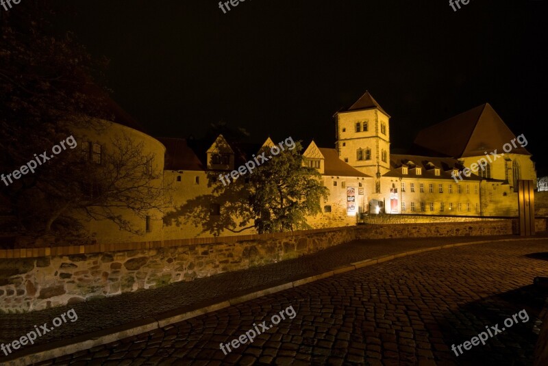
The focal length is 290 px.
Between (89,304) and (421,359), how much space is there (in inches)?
240

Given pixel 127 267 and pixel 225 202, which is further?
pixel 225 202

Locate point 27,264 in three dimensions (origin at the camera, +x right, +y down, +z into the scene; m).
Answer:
(-4.64, 1.54, 5.51)

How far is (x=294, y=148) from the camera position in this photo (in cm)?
2444

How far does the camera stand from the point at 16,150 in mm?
8688

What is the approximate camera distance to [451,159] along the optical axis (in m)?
49.7

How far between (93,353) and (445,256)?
11155mm

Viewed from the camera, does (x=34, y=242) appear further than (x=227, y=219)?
No

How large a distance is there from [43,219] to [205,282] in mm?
7792

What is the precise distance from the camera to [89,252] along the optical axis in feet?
20.1

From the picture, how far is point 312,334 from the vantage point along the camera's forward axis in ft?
14.3

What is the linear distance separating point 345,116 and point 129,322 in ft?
142

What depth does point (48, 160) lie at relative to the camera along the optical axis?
9.74m

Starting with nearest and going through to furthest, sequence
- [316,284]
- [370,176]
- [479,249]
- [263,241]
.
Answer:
[316,284] → [263,241] → [479,249] → [370,176]

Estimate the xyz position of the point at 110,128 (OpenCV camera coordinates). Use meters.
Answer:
(-9.52, -3.15, 17.03)

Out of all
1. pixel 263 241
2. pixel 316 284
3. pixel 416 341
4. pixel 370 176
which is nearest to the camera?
pixel 416 341

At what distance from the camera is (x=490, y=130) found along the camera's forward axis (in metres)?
51.3

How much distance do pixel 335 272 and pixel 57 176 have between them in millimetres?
9666

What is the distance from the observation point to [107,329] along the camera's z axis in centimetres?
461

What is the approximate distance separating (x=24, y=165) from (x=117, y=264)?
5.45 meters

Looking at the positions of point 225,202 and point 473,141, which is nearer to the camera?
point 225,202

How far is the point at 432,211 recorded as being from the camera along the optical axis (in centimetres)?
4303

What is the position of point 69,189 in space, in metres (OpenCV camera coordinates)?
(-7.00, 0.21, 10.01)
